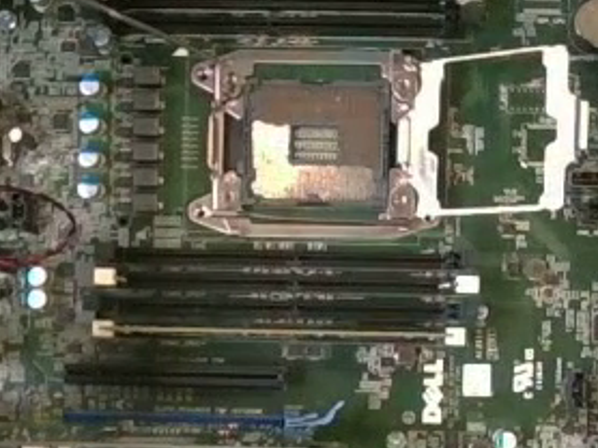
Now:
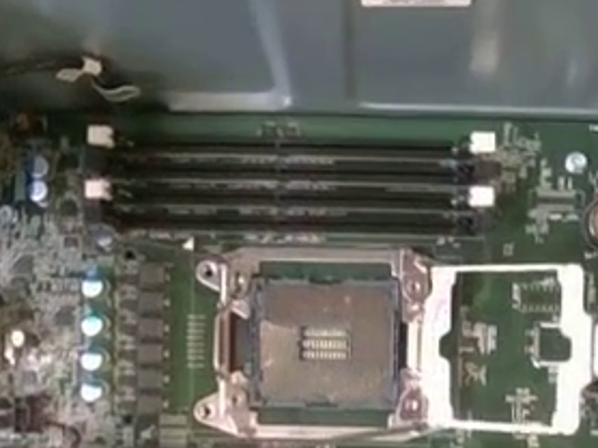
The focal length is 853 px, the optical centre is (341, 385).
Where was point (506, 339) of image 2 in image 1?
[494, 140]
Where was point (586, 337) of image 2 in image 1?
[570, 115]
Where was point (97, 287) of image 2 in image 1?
[94, 87]
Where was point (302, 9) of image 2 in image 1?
out of view
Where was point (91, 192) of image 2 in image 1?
out of view
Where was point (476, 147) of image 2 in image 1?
out of view
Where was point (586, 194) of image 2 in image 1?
out of view
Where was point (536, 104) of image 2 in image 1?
out of view
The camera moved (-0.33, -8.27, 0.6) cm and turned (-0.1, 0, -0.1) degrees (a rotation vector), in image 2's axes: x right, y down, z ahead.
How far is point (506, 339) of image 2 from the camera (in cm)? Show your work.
In image 1: (494, 140)
Lens distortion: small
Corrected for the turn = (494, 140) rotated by (0.1, 0, 0.1) degrees = (495, 139)
Disparity in y = 139 - 339 = -200 px
Pixels from centre = 139 - 385 = -246 px
Depth = (focal length · move down - pixels from centre · move ahead) / disparity = (853 · (-8.27) - (-246) · 0.6) / (-200) = (-7054.31 - (-147.6)) / (-200) = -6906.71 / (-200) = 34.5 cm
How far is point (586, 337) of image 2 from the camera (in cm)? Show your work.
In image 1: (570, 115)
Lens distortion: small
Corrected for the turn = (570, 115) rotated by (0.1, 0, 0.1) degrees = (571, 114)
Disparity in y = 114 - 337 = -223 px
Pixels from centre = 114 - 385 = -271 px
Depth = (focal length · move down - pixels from centre · move ahead) / disparity = (853 · (-8.27) - (-271) · 0.6) / (-223) = (-7054.31 - (-162.6)) / (-223) = -6891.71 / (-223) = 30.9 cm
